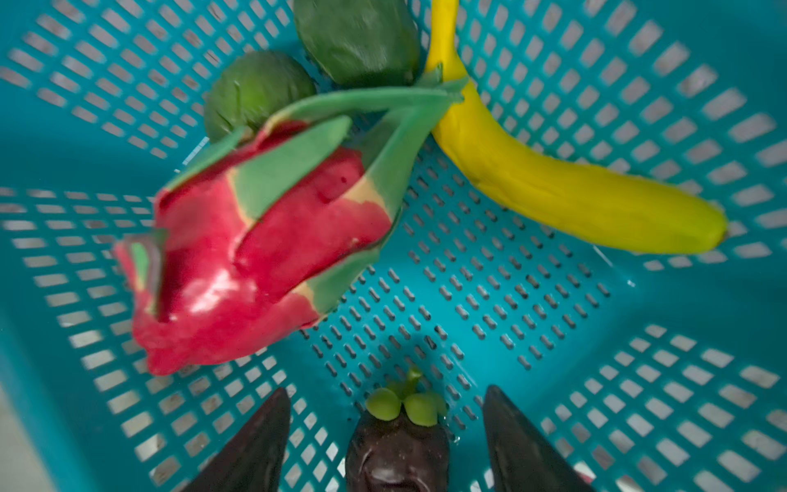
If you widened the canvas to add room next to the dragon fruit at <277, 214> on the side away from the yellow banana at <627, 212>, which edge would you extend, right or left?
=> left
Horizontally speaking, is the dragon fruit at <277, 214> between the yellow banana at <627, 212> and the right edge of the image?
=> no
